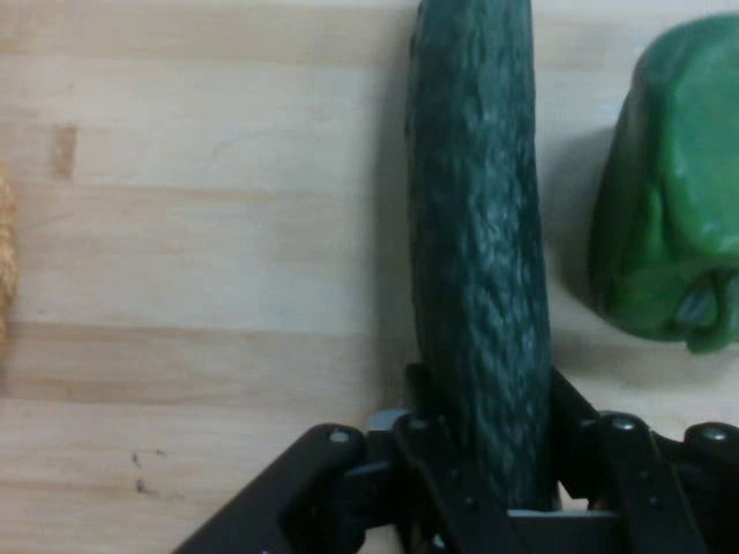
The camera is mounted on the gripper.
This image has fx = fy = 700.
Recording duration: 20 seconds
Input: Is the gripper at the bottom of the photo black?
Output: Yes, mostly black.
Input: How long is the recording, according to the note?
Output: 20 seconds
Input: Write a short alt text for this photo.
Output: A black robotic gripper is at a long dark green vegetable on a pale wooden surface, with other items at the sides.
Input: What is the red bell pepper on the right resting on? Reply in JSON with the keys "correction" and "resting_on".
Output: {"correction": "The pepper on the right is green, not red.", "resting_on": "a light wooden surface"}
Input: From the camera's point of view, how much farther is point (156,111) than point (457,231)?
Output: 73 mm
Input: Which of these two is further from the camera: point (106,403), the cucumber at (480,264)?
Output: point (106,403)
